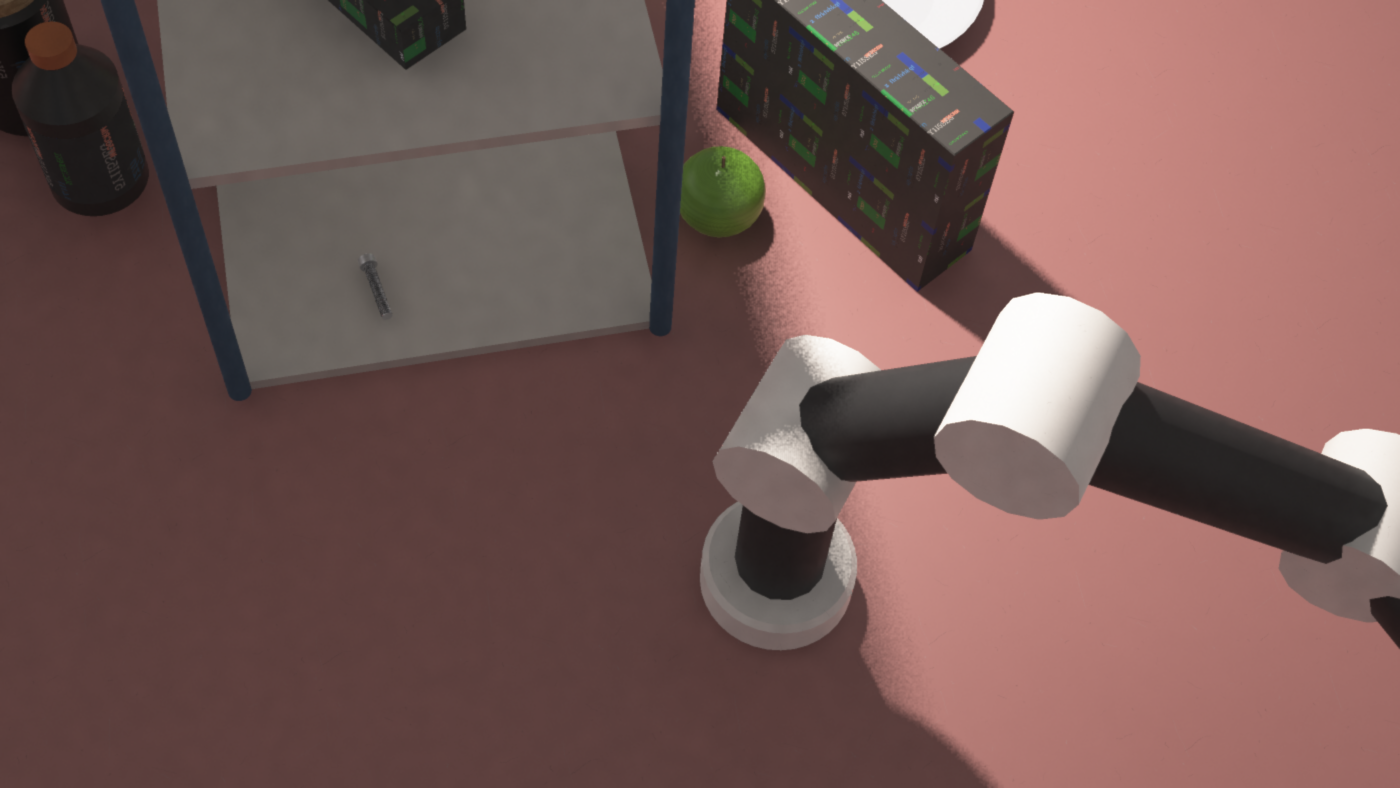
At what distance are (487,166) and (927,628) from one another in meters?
0.463

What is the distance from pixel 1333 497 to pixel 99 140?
82.5cm

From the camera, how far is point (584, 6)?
1.157 m

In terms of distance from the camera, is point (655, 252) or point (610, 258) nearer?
point (655, 252)

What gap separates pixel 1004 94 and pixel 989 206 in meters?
0.108

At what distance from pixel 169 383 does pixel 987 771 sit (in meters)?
0.598

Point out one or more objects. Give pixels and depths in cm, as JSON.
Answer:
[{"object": "bottle", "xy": [79, 123], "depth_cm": 125.9}, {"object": "bolt", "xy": [375, 284], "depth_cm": 130.5}]

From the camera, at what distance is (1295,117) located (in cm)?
144.8

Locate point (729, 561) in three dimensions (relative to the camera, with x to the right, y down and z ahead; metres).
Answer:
(0.019, 0.106, 1.196)

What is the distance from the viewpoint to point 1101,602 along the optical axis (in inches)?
48.56

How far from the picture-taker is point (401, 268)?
132.5cm

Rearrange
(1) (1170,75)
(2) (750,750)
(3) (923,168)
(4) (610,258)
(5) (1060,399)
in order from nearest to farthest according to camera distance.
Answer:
1. (5) (1060,399)
2. (2) (750,750)
3. (3) (923,168)
4. (4) (610,258)
5. (1) (1170,75)

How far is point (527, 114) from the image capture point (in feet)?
3.650

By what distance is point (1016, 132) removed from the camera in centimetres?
142.6

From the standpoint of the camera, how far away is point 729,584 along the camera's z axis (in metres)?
1.188

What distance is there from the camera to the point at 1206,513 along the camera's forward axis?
3.222ft

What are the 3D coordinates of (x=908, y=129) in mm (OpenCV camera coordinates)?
(136, -173, 1234)

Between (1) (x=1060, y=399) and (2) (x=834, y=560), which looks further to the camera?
(2) (x=834, y=560)
